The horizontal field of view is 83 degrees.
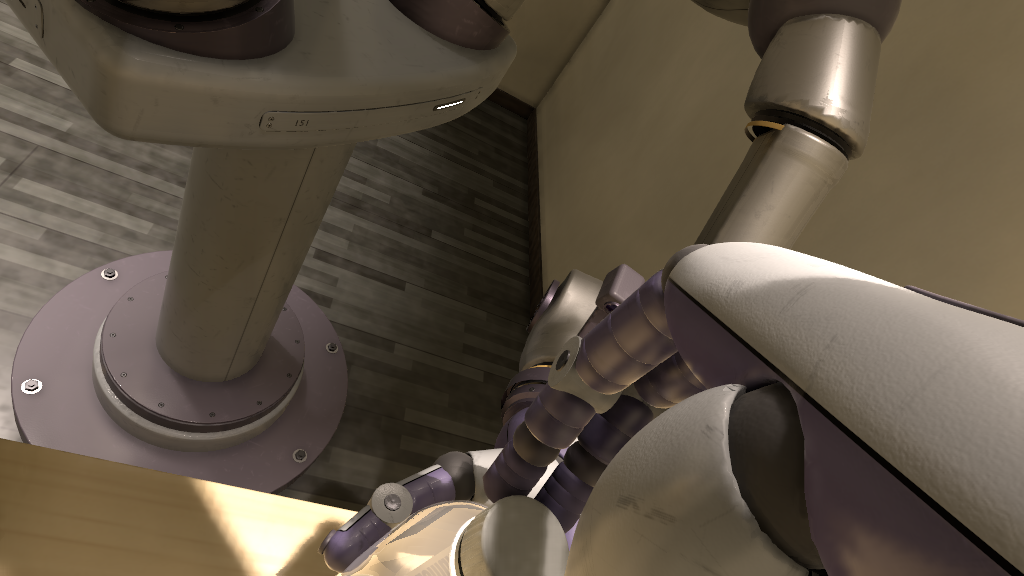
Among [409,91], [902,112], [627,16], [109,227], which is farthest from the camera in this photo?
[627,16]

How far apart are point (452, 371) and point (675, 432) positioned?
1.35 metres

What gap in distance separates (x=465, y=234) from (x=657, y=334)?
1620 mm

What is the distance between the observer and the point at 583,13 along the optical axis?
205.8 centimetres

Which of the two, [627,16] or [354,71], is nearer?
[354,71]

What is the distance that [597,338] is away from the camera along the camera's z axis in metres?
0.16

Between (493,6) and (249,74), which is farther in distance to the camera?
(493,6)

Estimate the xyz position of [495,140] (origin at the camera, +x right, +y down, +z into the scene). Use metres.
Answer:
(-0.061, -0.547, 2.149)

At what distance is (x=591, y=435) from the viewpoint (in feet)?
0.60

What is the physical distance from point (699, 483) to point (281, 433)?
111.5cm

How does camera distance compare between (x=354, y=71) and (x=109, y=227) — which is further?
(x=109, y=227)

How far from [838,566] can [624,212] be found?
4.594 ft

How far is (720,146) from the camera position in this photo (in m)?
1.18

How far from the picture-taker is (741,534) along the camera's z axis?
0.07 meters

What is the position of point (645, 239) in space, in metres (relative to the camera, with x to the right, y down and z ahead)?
(0.300, -0.109, 1.299)

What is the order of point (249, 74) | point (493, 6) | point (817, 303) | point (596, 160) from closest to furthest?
point (817, 303), point (249, 74), point (493, 6), point (596, 160)

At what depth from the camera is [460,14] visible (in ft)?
2.03

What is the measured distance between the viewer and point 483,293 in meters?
1.63

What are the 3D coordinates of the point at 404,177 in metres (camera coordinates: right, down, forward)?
(-0.326, -0.335, 1.753)

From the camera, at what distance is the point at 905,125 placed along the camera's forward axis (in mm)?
815

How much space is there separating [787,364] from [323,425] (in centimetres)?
114.3

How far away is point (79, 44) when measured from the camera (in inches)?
15.54

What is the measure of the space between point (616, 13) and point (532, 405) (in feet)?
6.65
